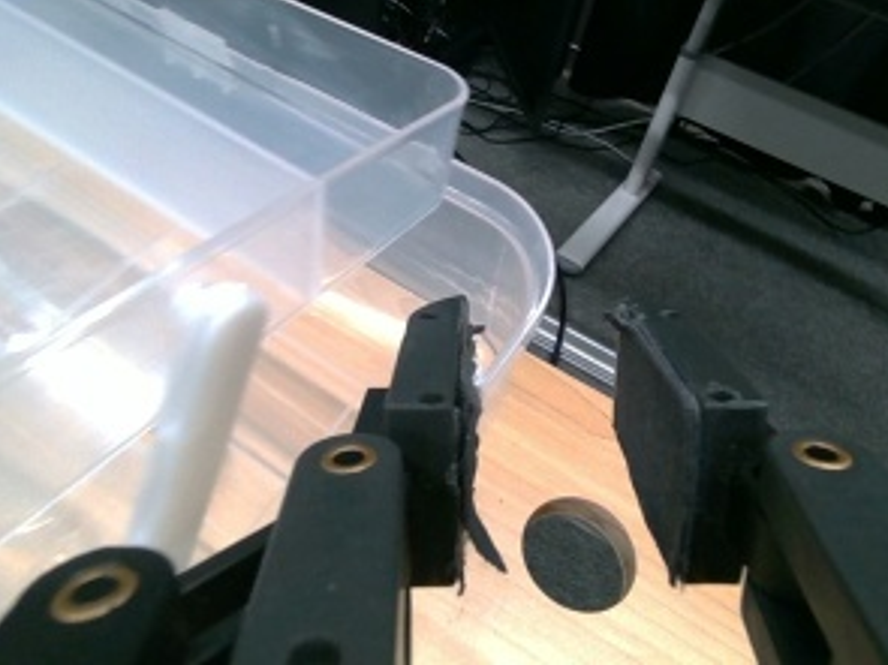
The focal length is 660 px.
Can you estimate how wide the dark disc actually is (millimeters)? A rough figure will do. 49 mm
